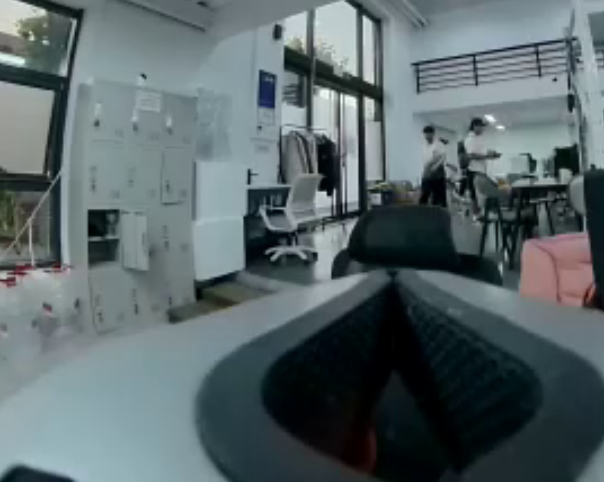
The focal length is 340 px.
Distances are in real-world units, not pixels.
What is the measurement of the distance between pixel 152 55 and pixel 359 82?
3060mm

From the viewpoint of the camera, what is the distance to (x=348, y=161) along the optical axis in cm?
511.9

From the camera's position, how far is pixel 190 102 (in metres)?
2.853

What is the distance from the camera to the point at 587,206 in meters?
0.148

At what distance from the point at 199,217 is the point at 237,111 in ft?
4.678

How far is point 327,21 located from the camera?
4354 millimetres

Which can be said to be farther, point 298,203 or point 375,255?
point 298,203

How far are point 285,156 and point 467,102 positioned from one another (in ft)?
9.422

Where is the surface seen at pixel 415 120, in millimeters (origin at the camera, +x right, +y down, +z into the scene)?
(1767, -1823, 4904)

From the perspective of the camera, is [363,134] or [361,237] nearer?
[361,237]

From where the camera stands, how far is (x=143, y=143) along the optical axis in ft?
8.581

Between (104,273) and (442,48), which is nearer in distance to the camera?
(104,273)

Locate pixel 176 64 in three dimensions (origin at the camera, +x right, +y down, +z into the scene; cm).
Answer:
(-134.9, -166.9, 313.3)

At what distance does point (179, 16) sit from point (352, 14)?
9.627 ft

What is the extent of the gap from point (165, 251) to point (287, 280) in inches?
41.30

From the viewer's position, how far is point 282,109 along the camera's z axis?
14.905ft

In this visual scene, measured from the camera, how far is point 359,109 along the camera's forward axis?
488.5 centimetres

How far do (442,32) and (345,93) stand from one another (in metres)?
1.950

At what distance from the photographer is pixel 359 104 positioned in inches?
191.15

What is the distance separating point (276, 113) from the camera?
423.4 centimetres

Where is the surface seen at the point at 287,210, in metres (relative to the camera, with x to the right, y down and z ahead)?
(-0.146, -0.290, 3.438)

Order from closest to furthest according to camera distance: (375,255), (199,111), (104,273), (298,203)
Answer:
(375,255) → (104,273) → (199,111) → (298,203)

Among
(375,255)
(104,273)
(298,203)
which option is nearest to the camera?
(375,255)
